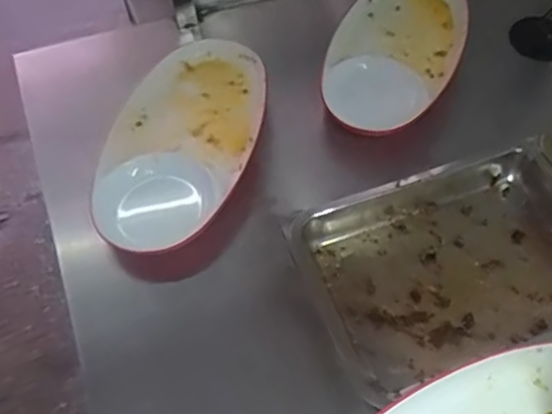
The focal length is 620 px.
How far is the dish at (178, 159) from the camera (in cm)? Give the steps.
Edges: (237, 42), (121, 250)
True size ≈ 30.1 cm
Size in pixels = √((237 − 121)² + (250 − 42)²) = 238 px
Distance from the camera = focal length × true size ÷ size in pixels = 620 × 30.1 ÷ 238 = 78.4 cm
